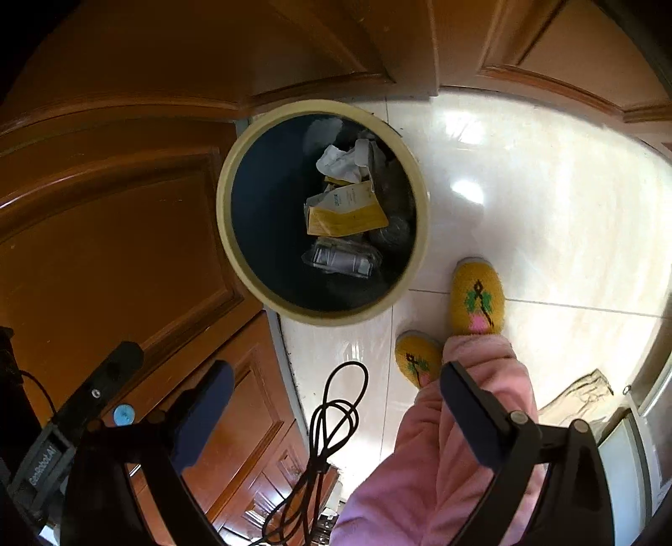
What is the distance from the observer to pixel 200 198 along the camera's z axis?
0.361 meters

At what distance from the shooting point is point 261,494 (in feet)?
1.692

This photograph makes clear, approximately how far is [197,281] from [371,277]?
28.0 cm

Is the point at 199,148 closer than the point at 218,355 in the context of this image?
Yes

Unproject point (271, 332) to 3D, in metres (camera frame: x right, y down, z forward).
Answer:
(-0.157, 0.106, 0.593)

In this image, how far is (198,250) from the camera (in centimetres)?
37.5

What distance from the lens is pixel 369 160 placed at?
1.075 ft

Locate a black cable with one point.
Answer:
(332,420)

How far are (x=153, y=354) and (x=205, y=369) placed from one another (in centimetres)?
11.0

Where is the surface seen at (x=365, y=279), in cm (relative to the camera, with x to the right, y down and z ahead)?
(3.8, -1.1, 35.1)

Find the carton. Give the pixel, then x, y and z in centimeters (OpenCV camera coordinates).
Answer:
[349,216], at (1.6, -9.8, 34.4)

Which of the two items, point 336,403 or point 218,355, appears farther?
point 336,403

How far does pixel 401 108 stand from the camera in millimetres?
336

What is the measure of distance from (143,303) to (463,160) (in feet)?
1.725

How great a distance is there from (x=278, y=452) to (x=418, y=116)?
2.810 feet

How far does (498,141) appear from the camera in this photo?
0.981 ft

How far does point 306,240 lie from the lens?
40.8 cm

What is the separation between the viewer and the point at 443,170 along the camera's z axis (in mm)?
359

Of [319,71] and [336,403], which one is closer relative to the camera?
[319,71]
